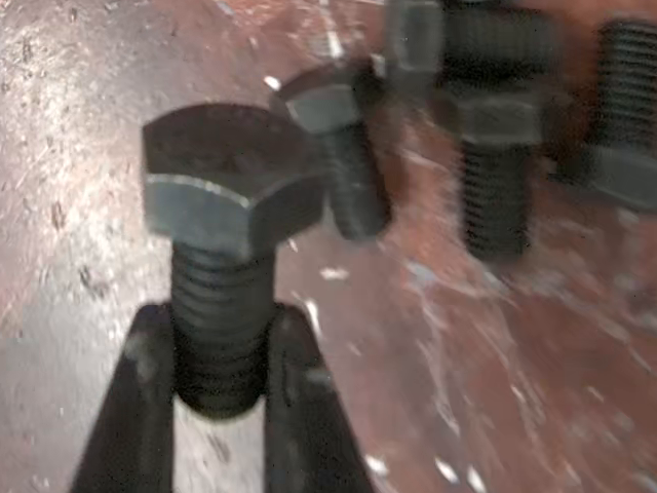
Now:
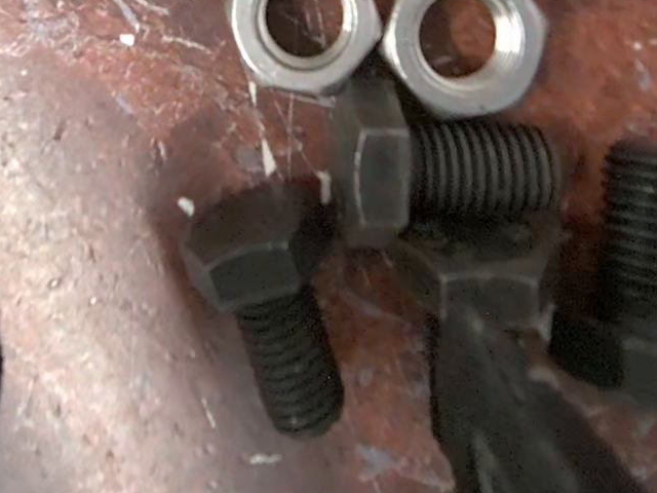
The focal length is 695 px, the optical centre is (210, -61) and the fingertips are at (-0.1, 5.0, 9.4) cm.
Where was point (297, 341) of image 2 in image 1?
[356, 166]
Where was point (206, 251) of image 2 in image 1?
[288, 96]
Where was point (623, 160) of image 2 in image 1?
[610, 30]
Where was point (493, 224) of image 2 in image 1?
[506, 78]
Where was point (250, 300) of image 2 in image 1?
[319, 128]
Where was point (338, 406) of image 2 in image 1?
[388, 223]
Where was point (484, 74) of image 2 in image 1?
out of view
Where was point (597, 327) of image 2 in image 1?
[586, 148]
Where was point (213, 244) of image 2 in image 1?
[293, 92]
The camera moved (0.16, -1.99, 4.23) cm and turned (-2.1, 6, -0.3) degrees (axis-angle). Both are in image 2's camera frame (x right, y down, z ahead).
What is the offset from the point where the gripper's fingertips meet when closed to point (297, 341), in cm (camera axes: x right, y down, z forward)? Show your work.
Same point in image 1: (356, 166)
Lens distortion: small
Without the rotation = (356, 166) rotated by (2.1, -6, 0.3) degrees = (279, 135)
Parallax in y = 135 - 341 = -206 px
Pixels from centre = 135 - (-61) = 196 px
Depth = (focal length * move down - pixels from centre * move ahead) / parallax = (695 * (-1.99) - 196 * 4.23) / (-206) = (-1383.05 - 829.08) / (-206) = -2212.13 / (-206) = 10.7 cm
Right of the camera ~ 1.3 cm
Down from the camera ~ 5.8 cm
From the fingertips = (right, down, depth) - fingertips = (1.3, 5.8, 10.7) - (-0.1, 5.0, 9.4) = (1.4, 0.8, 1.3) cm
Between the fingers? maybe
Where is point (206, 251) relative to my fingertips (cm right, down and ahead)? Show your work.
Same point in image 1: (288, 96)
Lens distortion: small
Without the rotation = (288, 96) rotated by (2.1, -6, 0.3) degrees = (214, 69)
Parallax in y = 69 - 251 = -182 px
Pixels from centre = 69 - (-61) = 130 px
Depth = (focal length * move down - pixels from centre * move ahead) / parallax = (695 * (-1.99) - 130 * 4.23) / (-182) = (-1383.05 - 549.9) / (-182) = -1932.95 / (-182) = 10.6 cm
Right of the camera ~ -0.1 cm
Down from the camera ~ 4.4 cm
From the fingertips = (right, down, depth) - fingertips = (-0.1, 4.4, 10.6) - (-0.1, 5.0, 9.4) = (0.0, -0.6, 1.2) cm
Between the fingers? maybe
